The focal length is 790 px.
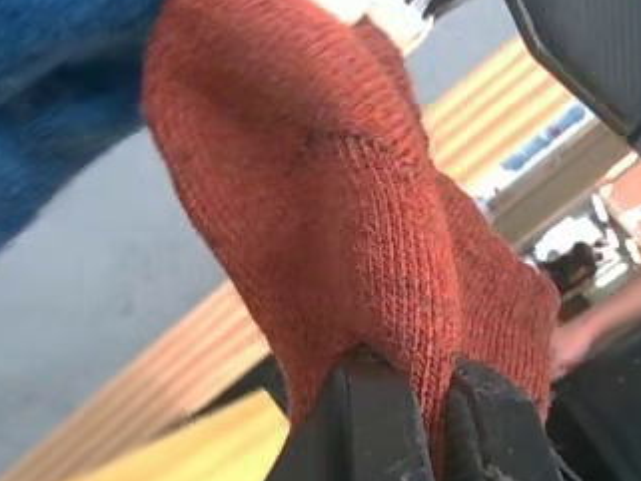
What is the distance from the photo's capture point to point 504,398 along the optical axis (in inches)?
3.19

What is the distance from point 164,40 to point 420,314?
57 millimetres

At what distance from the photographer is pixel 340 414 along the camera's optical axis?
0.07 meters

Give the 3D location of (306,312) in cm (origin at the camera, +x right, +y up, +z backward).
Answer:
(-0.2, -0.9, -10.1)

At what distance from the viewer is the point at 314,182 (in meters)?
0.10

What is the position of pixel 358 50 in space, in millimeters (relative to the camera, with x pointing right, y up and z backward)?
(5, 25, -106)

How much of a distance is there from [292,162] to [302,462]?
0.153 ft

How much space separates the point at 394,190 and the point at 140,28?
0.05 m

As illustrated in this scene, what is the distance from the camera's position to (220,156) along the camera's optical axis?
0.11 m

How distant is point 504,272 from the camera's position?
5.05 inches

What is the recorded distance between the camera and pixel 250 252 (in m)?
0.11

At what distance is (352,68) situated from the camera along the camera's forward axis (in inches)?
4.10

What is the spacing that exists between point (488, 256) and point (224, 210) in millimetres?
44

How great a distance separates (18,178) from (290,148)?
0.06m

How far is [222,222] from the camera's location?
112mm

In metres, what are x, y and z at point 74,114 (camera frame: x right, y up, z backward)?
(-0.041, 0.021, -0.134)

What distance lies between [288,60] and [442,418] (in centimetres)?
5.1

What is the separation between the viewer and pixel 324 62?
0.341 feet
